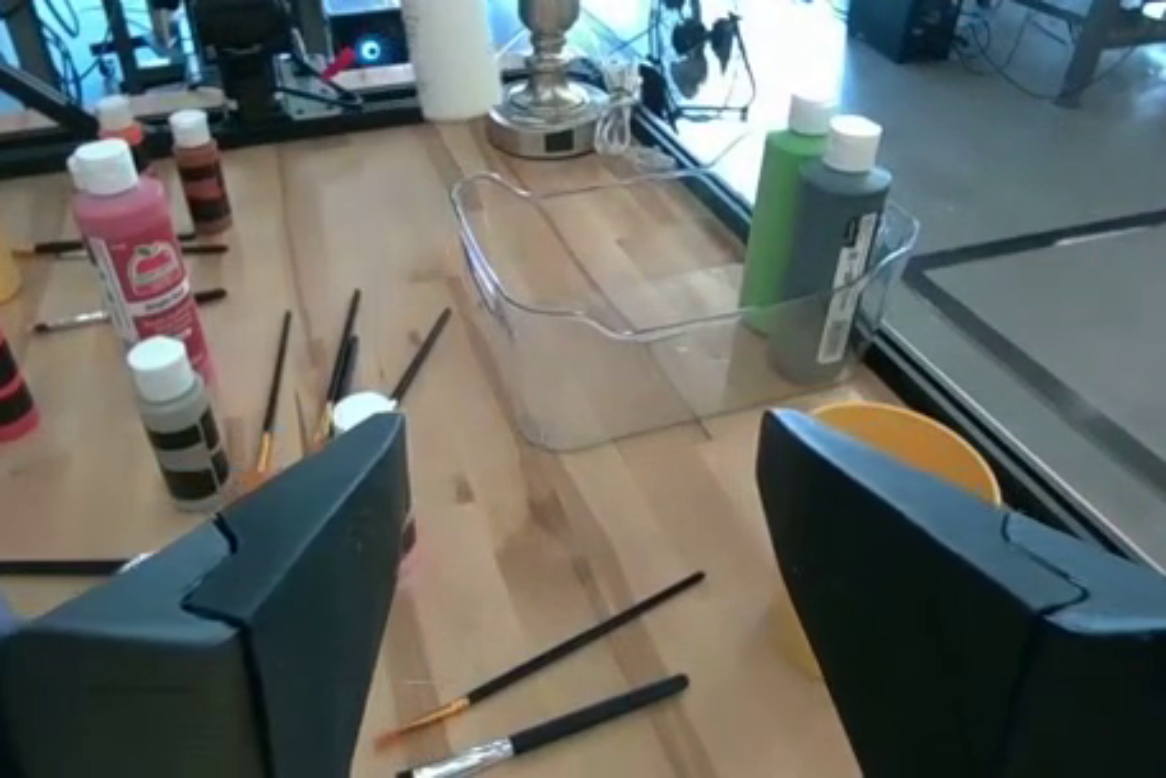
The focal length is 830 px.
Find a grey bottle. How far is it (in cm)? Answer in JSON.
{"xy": [843, 192], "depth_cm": 44.8}
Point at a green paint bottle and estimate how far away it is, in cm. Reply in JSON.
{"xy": [797, 144], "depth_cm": 48.9}
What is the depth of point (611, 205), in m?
0.73
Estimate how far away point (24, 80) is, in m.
0.75
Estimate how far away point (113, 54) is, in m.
2.62
